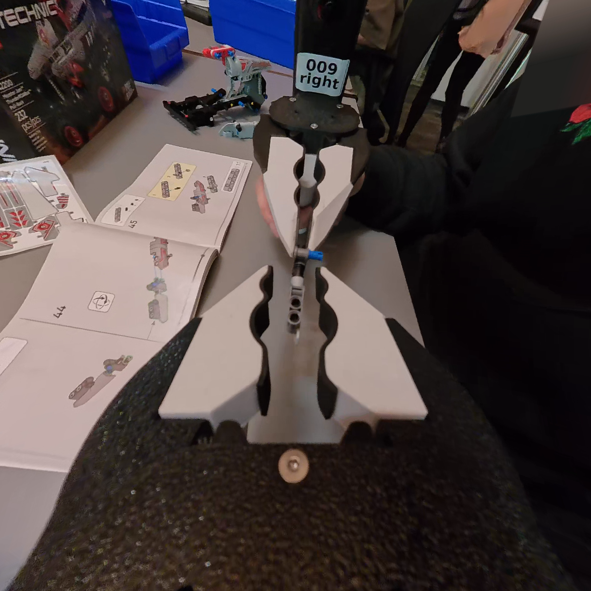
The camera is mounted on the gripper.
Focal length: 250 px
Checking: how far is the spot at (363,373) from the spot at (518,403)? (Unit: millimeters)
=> 227 millimeters
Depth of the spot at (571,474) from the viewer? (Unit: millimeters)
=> 191 millimeters
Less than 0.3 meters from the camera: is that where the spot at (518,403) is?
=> Yes
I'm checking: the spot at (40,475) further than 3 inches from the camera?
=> Yes
